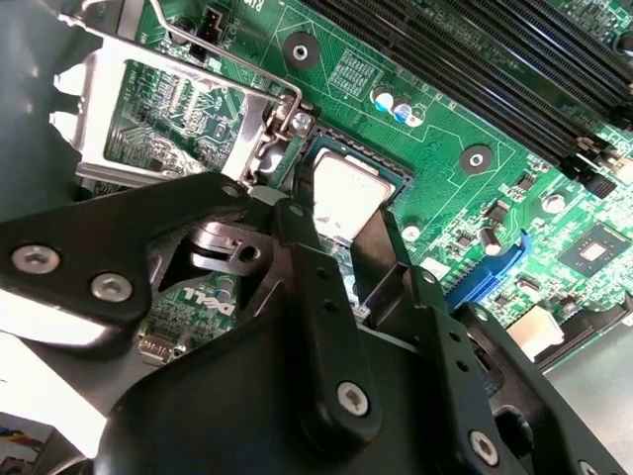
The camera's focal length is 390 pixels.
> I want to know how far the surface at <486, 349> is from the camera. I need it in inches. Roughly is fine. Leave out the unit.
4
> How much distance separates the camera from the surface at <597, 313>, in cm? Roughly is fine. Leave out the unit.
18
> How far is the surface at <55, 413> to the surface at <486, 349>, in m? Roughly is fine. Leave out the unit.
0.10
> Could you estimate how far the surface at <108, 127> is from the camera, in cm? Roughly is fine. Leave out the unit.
12
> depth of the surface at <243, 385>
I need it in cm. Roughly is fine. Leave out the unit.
6
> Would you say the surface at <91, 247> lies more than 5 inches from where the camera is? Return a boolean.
false
